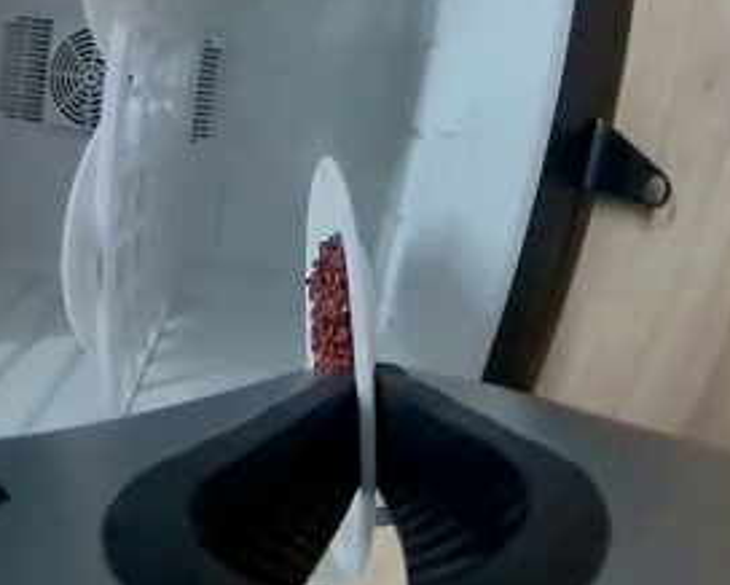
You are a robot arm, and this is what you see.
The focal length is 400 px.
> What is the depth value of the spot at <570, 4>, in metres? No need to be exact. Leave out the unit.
0.12
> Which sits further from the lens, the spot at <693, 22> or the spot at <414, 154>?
spot at <414, 154>
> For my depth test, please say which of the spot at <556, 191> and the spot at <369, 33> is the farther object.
spot at <369, 33>
